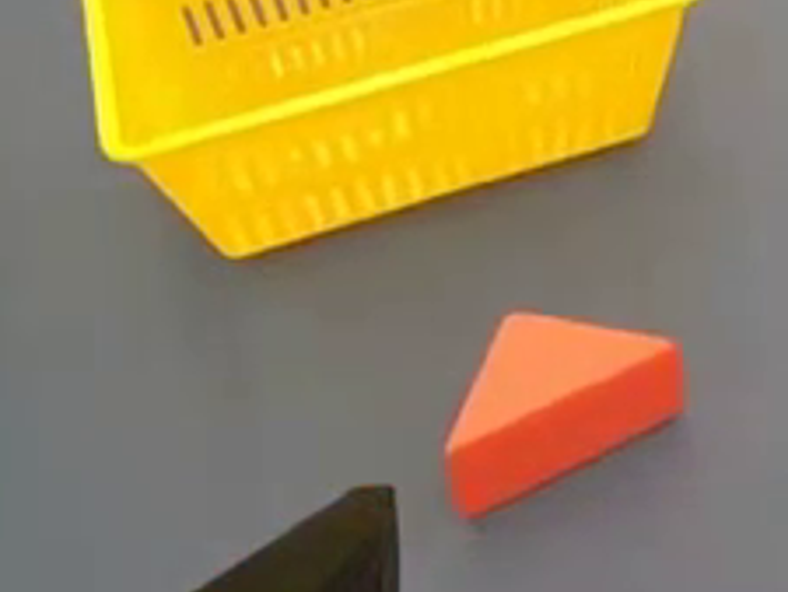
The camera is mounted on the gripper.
Can you see a yellow tray? Answer yes or no.
Answer:
Yes
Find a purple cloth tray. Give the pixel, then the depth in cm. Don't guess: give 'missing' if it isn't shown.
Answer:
missing
Locate a salmon triangle with one point. Don't guess: give 'missing' if it isn't shown.
Answer:
[562, 404]
